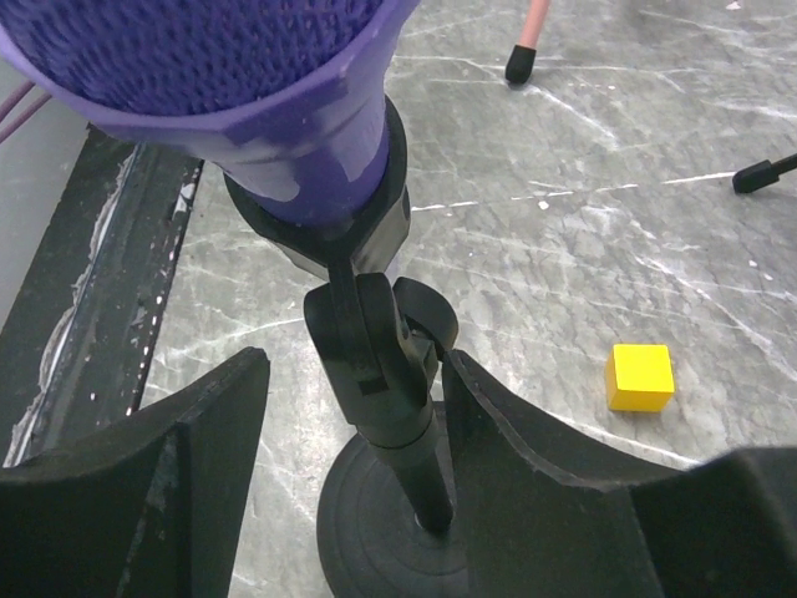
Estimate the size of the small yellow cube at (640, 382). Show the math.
True span ≈ 3.1 cm
Edge pixels: (640, 345), (640, 410)
Span in the image = 410 − 345 = 65 px
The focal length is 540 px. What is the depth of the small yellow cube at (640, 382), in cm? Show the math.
Depth = focal length × true span ÷ span in the image = 540 × 3.1 ÷ 65 = 25.8 cm
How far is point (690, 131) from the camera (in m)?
0.36
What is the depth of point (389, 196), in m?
0.12
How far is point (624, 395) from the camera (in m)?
0.26
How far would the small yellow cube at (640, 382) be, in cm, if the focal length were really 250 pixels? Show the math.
Depth = focal length × true span ÷ span in the image = 250 × 3.1 ÷ 65 = 11.9 cm
